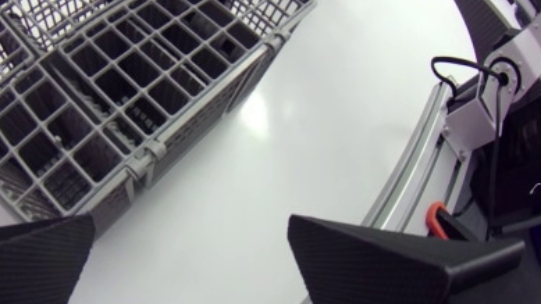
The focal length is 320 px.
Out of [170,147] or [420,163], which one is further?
[420,163]

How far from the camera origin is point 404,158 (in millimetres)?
337

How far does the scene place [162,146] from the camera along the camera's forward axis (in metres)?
0.126

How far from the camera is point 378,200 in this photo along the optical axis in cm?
30.9

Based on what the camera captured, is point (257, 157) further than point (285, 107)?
No

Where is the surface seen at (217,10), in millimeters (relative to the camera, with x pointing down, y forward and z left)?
(-83, 169, 28)

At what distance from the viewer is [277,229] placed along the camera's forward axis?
264 mm

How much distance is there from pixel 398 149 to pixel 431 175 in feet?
0.184

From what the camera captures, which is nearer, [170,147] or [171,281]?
[170,147]

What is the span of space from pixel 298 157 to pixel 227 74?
15.4cm

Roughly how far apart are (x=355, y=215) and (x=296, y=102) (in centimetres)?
12.6

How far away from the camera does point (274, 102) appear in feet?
0.994

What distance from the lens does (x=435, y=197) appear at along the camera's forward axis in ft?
0.989

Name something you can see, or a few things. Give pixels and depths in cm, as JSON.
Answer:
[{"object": "basket", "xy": [107, 70], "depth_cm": 12.9}]

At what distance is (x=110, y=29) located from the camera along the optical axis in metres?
0.136

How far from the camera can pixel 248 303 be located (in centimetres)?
23.6

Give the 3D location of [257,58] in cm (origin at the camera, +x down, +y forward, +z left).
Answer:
(-5.1, 16.8, 0.6)

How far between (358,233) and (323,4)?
0.378 metres
